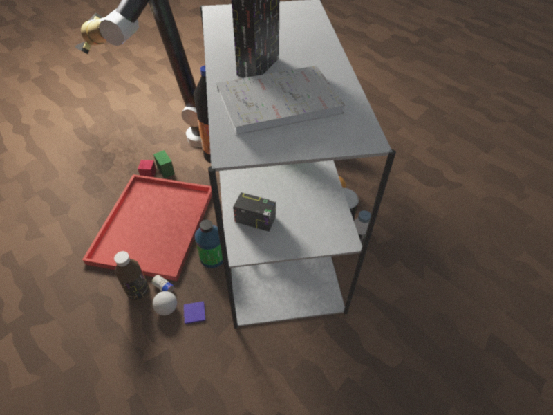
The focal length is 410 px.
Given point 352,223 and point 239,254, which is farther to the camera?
point 352,223

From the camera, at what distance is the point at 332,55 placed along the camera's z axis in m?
0.776

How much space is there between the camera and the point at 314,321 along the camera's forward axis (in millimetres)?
975

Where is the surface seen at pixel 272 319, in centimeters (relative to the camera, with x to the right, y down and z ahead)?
(-0.9, 26.2, 97.1)

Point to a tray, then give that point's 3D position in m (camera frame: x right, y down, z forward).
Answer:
(152, 225), at (-0.345, 0.051, 1.152)

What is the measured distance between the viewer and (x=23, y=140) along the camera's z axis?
1.387 metres

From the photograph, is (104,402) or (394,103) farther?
(394,103)

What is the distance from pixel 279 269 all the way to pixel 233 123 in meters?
0.530

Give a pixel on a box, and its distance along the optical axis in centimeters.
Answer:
(254, 211), 79.1 centimeters

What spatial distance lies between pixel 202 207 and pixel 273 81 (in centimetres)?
56.6

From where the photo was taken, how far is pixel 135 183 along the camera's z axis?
4.122 feet

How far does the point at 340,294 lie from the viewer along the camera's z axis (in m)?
1.015

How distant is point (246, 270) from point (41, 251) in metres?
0.548

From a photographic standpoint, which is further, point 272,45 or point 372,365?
point 372,365

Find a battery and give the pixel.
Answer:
(162, 284)

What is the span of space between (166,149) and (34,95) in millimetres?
619

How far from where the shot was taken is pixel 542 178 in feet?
4.223

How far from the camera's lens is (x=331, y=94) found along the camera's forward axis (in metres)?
0.667

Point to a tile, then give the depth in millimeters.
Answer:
(194, 312), 980 millimeters

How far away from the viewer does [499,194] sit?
4.082 feet

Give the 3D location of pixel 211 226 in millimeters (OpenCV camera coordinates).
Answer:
(-153, 45, 980)
